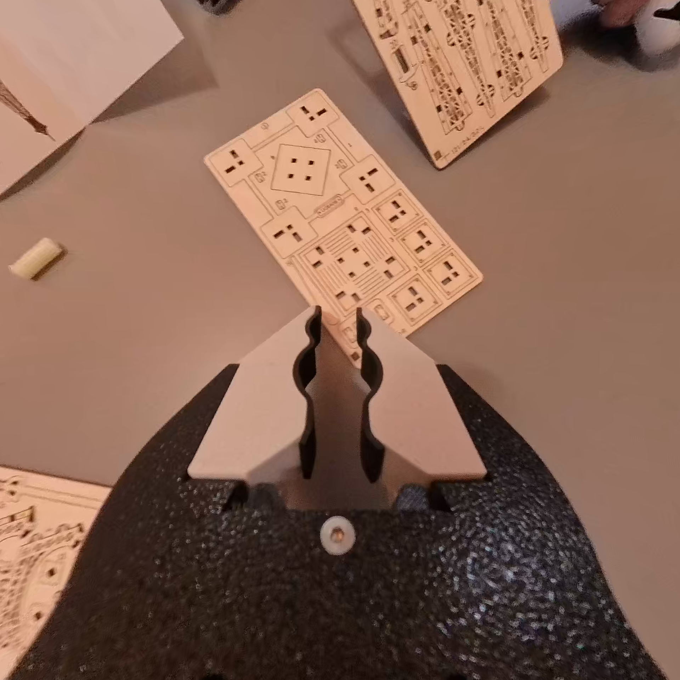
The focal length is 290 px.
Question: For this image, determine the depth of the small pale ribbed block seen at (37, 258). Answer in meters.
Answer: Close to 0.165 m.

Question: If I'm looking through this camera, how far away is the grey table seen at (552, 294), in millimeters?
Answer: The grey table seen at (552, 294) sits about 165 mm away.

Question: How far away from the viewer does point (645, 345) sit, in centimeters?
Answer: Maybe 15.9 cm.

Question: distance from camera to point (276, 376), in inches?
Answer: 3.6 in or so.

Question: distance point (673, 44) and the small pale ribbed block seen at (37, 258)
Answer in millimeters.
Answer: It comes to 403 mm.

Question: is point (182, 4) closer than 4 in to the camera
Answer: nope

